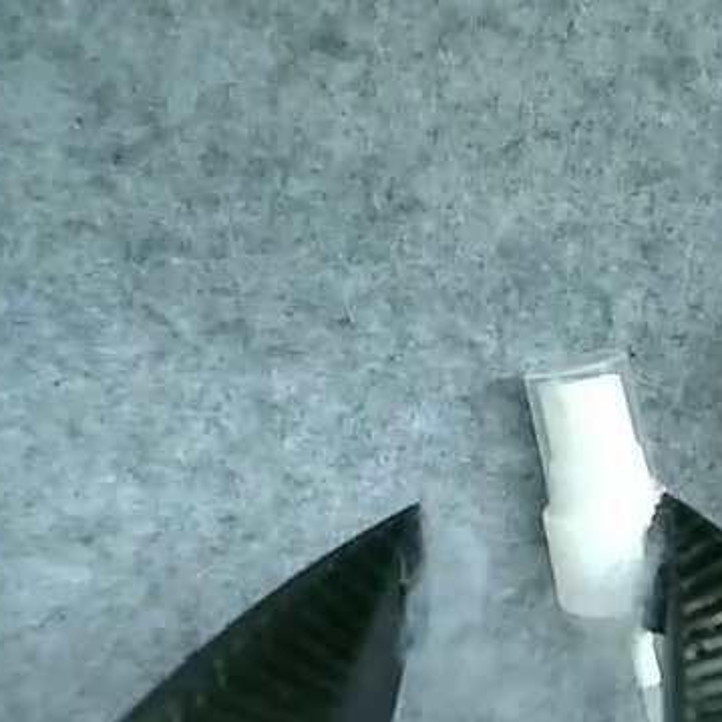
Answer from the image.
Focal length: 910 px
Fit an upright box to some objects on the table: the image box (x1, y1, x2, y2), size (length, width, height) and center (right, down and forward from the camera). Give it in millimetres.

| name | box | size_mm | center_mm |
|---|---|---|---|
| white plastic bottle | [527, 352, 664, 619] | [42, 20, 20] | [39, 21, 152] |

